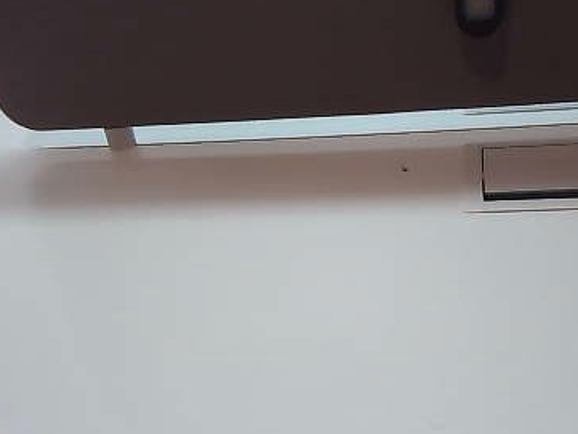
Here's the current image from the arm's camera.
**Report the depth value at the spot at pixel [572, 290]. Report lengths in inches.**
14.9 in

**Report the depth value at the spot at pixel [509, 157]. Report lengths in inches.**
21.4 in

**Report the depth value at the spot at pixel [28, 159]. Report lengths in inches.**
26.7 in

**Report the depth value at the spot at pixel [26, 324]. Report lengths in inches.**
16.9 in

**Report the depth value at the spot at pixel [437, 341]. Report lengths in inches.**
14.1 in

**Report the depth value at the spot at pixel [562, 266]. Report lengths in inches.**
15.8 in

